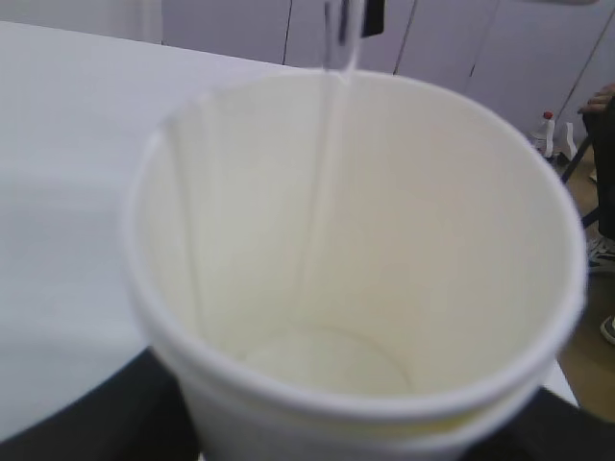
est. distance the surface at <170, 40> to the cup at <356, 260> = 114.4 cm
